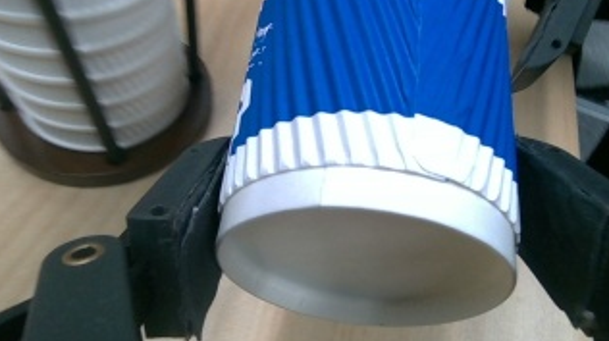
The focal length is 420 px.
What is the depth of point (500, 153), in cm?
7.1
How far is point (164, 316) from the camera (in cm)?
7.0
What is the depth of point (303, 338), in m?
0.173
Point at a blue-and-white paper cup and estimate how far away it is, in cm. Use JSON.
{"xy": [369, 232], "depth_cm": 6.4}
